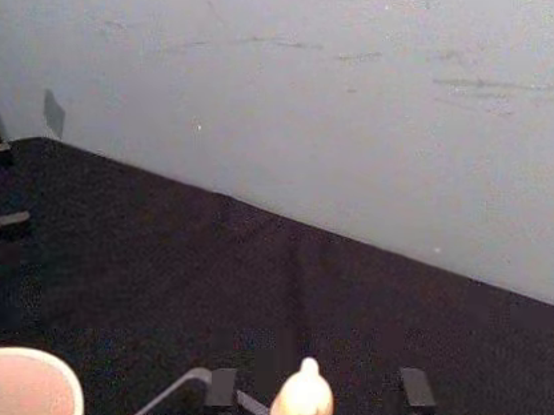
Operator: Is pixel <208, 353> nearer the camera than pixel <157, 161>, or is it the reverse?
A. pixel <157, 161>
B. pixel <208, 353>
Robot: B.
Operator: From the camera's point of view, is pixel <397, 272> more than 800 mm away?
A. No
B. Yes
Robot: A.
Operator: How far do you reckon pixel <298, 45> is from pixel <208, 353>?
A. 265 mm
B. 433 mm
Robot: A.
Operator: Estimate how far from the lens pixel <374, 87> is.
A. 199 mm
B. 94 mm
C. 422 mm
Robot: C.
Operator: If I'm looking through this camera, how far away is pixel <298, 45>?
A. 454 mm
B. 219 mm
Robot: A.
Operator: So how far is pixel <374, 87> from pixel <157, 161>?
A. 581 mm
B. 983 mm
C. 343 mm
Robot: C.
